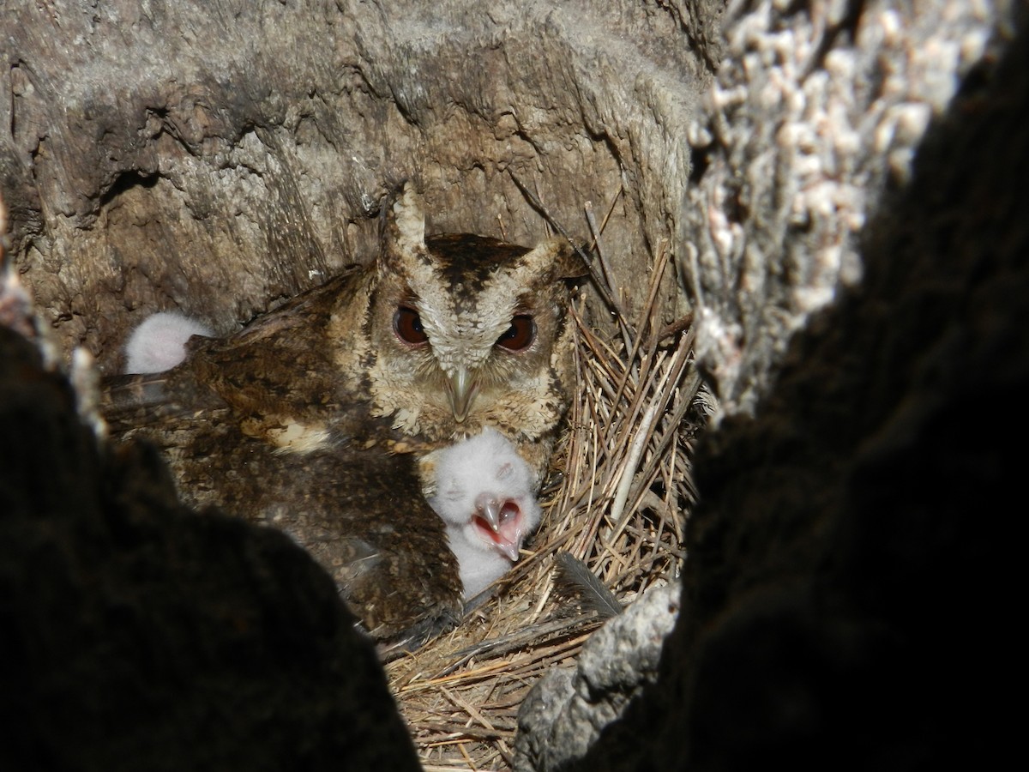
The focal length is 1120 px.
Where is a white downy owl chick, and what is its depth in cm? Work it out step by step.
Position in the image: (484, 505)
Opposite edges: (483, 429), (484, 588)
Size in the image = √((484 - 483)² + (588 - 429)²) = 159 px
True size ≈ 5.6 cm
Distance from the camera = focal length · true size / size in the image = 1120 · 5.6 / 159 = 39.4 cm
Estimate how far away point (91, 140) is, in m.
0.371
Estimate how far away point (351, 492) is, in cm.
36.1
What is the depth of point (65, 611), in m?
0.205
